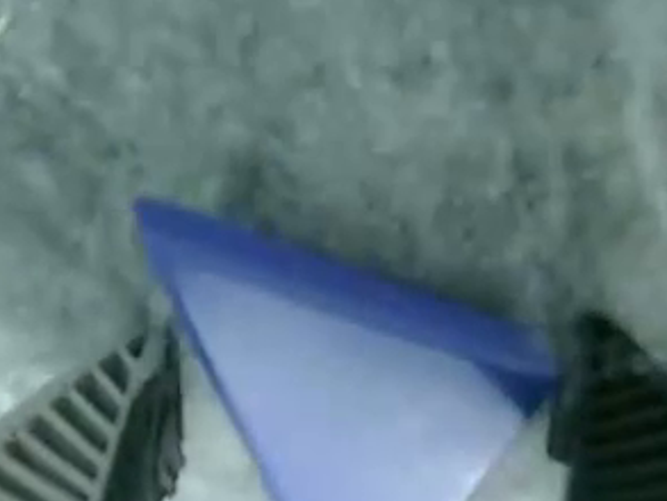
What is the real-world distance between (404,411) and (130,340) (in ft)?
0.101

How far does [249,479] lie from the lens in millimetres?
124

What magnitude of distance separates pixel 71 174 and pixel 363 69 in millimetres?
31

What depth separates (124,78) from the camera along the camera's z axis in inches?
3.86

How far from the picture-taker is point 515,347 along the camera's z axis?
11.3cm

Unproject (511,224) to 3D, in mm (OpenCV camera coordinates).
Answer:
(19, -3, 110)

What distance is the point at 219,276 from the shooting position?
0.105m

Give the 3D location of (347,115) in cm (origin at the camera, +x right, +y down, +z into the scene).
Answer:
(0.1, -1.3, 10.2)

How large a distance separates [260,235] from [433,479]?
0.112ft

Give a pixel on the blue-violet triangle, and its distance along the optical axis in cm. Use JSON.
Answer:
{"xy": [347, 408], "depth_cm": 11.2}

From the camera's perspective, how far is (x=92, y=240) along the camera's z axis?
10.6 cm

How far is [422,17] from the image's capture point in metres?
0.098

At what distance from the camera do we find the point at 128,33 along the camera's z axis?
0.096 meters

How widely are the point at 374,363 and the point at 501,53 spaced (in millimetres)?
35

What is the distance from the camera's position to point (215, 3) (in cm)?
9.5
